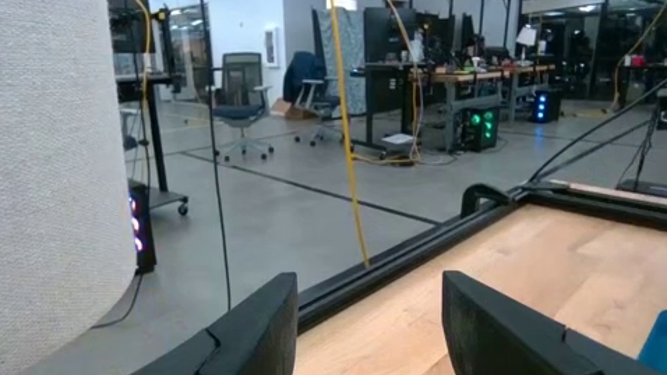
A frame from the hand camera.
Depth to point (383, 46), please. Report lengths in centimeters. ~456.5cm.
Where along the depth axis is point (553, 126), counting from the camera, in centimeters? ~537.8cm.
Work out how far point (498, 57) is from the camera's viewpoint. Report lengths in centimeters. ~524.8cm.
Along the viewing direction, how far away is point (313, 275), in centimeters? ~228.5cm.
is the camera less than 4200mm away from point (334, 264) Yes.
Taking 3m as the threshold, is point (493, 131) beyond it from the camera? Yes.
